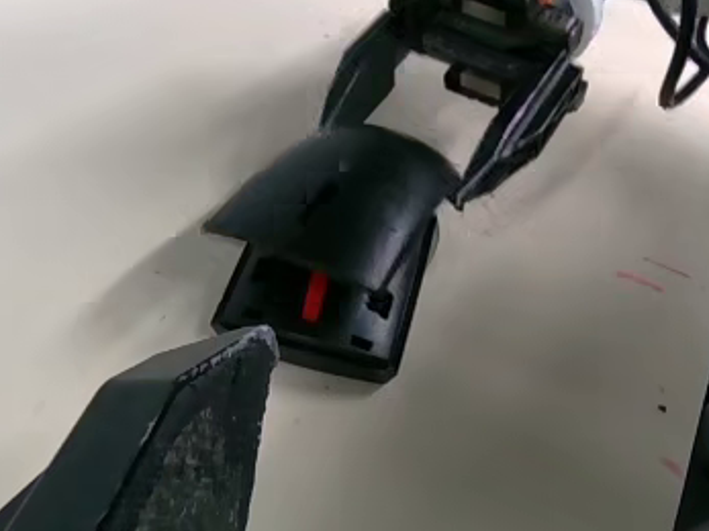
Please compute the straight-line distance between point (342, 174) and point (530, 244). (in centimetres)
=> Straight line: 9.9 centimetres.
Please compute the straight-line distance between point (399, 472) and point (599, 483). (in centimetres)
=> Straight line: 6.0 centimetres.
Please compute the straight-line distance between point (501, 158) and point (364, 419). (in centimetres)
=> Straight line: 11.7 centimetres.
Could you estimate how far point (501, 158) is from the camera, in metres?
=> 0.297 metres.
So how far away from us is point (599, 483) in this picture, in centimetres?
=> It's roughly 22.8 centimetres from the lens.
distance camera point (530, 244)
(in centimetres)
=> Roughly 32.5 centimetres.
